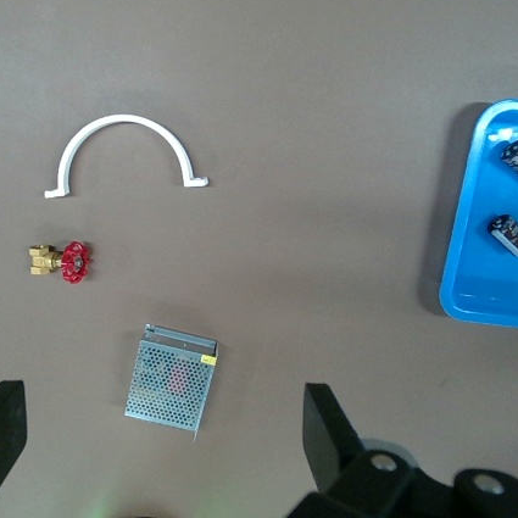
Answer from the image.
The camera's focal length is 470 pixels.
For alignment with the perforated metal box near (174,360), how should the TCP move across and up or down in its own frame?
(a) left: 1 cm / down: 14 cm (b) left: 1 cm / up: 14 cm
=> a
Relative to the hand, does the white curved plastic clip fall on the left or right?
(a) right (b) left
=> b
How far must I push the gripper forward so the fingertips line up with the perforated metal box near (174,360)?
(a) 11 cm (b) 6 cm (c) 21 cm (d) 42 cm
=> d
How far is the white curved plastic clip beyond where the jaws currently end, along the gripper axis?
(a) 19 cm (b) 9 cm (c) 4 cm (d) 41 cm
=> d
